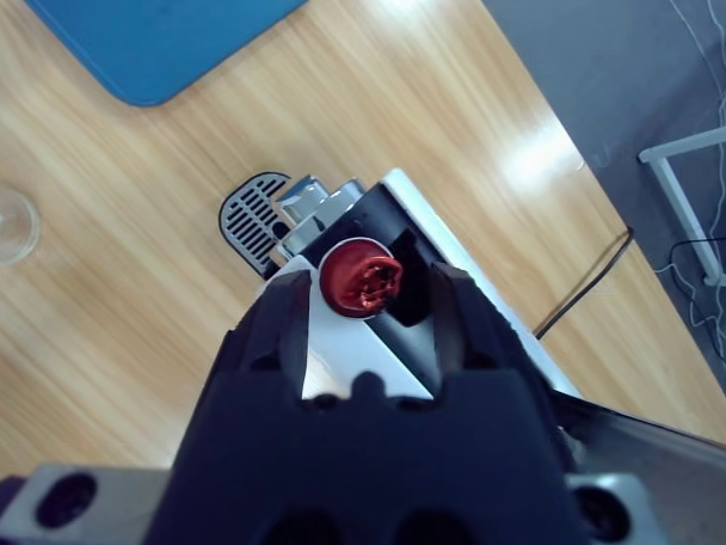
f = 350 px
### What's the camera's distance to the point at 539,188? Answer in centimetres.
45.3 centimetres

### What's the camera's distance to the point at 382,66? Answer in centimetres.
39.7 centimetres

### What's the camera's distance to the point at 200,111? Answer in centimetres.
34.4 centimetres

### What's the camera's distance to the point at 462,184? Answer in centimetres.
42.2 centimetres

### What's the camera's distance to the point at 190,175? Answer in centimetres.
34.1 centimetres

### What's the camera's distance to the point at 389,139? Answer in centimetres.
39.8 centimetres

